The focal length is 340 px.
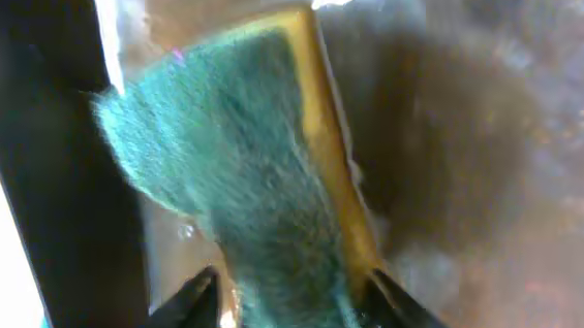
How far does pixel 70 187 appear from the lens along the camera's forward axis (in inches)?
3.65

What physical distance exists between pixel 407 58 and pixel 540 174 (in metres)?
0.052

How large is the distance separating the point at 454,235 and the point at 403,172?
0.089ft

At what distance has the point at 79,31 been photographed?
9.5cm

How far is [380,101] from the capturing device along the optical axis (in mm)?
98

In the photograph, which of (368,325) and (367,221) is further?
(367,221)

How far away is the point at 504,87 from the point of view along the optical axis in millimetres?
92

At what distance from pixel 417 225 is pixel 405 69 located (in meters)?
0.050

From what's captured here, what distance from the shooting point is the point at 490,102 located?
0.094 meters

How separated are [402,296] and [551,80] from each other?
7.1 cm

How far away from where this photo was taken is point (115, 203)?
10.9 centimetres

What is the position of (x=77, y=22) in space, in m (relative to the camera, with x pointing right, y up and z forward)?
(-0.061, 0.040, 0.094)

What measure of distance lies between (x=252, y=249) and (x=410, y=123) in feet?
0.190

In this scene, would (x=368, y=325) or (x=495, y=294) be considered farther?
(x=495, y=294)

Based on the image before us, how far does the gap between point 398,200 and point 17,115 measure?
0.347 feet

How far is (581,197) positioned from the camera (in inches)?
3.85

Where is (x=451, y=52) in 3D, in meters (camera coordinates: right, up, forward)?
(0.043, 0.030, 0.091)

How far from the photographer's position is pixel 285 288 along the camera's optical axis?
91 mm

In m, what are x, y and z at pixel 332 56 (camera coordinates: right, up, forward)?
(0.012, 0.031, 0.096)

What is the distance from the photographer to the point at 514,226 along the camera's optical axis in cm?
10.4
